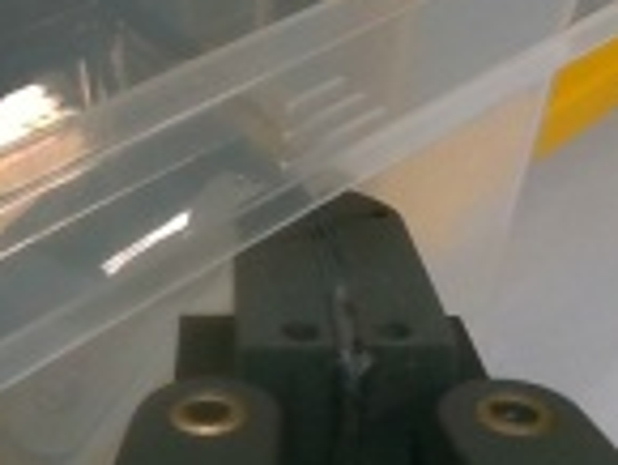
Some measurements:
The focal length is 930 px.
Operator: Depth check: is the spot at [432, 6] in front of the spot at [581, 445] from the camera's point of view?
Robot: No
Operator: Is the spot at [377, 74] less than 4 centimeters out from the lens?
Robot: No
Operator: does the camera sit more than 10 centimeters from the spot at [458, 428]
Robot: No
Operator: What is the depth value of the spot at [74, 223]? Roughly is fine.
Robot: From the lens, the spot at [74, 223] is about 7 centimeters away.
Operator: is the spot at [526, 360] closer than 8 centimeters to the camera
Robot: No
Operator: Estimate depth: the spot at [185, 177]. Roughly is fine.
Robot: The z-distance from the camera to the spot at [185, 177] is 8 centimeters.
